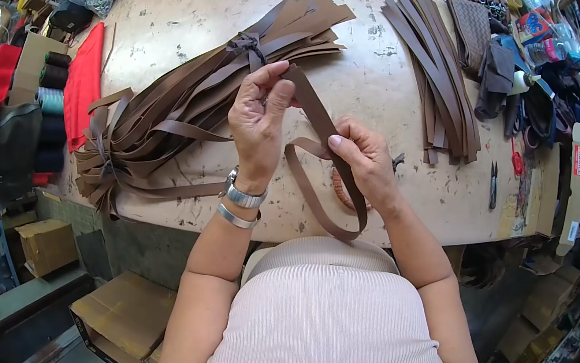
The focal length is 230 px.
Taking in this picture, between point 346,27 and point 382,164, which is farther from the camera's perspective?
point 346,27

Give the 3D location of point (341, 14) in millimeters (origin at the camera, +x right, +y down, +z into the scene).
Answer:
(98, -311, 328)

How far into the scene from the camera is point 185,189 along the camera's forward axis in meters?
0.390

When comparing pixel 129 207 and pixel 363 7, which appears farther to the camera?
pixel 129 207

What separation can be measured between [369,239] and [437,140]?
0.218m

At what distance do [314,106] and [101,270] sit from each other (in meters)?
2.162

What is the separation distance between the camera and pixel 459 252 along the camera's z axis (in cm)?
75.4

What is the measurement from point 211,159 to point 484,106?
0.550 meters

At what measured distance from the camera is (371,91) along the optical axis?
0.346 m

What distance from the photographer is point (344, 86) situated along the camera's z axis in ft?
1.147

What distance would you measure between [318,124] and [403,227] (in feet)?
0.511

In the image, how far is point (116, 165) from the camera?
34.2 cm

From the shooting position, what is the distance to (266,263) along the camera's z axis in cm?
35.0

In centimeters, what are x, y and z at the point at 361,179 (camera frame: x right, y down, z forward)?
(7.1, -0.2, 21.7)

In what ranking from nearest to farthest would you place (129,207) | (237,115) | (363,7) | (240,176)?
(237,115) → (240,176) → (363,7) → (129,207)

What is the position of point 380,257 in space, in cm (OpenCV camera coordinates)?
(14.3, 11.9, 31.9)

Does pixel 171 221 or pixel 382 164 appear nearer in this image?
pixel 382 164

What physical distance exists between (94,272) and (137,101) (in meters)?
2.058

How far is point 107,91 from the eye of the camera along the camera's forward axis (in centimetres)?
38.0

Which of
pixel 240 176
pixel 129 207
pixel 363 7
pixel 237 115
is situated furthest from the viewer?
pixel 129 207

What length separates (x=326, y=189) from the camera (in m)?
0.372

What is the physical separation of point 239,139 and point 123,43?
1.653 ft

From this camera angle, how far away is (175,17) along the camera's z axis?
1.147ft
